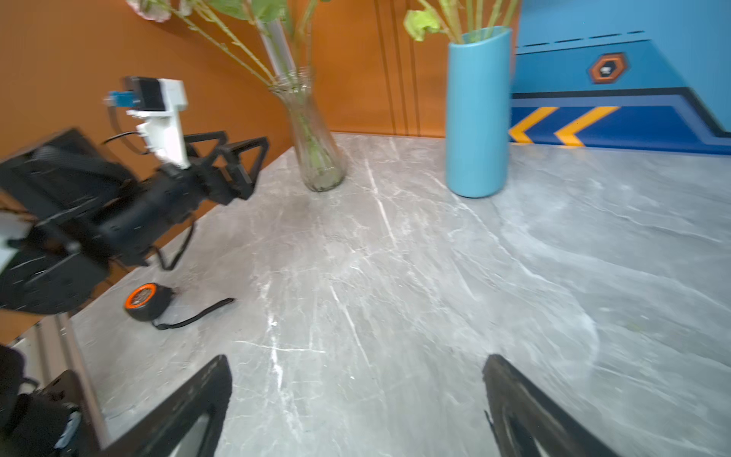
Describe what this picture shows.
A grey marbled surface holds a clear vase and a blue vase with plant stems and a small black and orange round object with a strap, with a black robot arm on the left and orange and blue panels behind.

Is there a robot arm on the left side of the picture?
Yes, a black robot arm is on the left side.

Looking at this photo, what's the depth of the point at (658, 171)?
379 millimeters.

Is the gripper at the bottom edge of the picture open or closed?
Open

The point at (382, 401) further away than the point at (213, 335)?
No.

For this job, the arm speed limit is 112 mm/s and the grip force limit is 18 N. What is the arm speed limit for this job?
112 mm/s

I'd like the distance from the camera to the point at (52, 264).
229 millimeters.

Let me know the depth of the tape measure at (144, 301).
409 millimeters.

